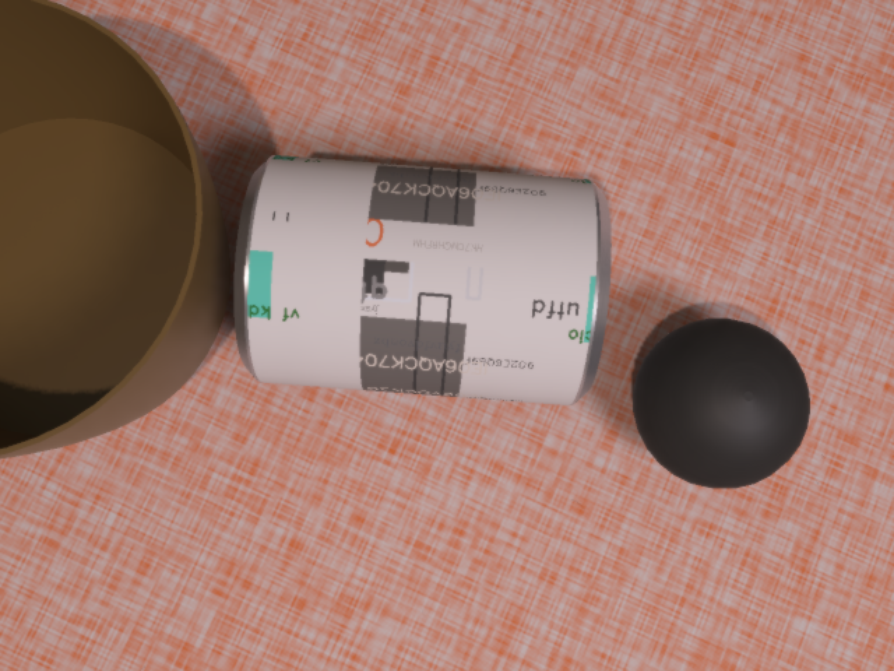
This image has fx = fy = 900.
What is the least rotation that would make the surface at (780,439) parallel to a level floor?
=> about 38 deg
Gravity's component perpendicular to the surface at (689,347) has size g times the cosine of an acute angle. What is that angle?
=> about 52 deg
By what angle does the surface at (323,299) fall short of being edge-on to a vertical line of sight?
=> about 67 deg
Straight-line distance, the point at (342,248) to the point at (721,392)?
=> about 12.2 cm
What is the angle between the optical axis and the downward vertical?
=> about 8 deg
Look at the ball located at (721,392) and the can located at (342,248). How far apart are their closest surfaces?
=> about 1.8 cm
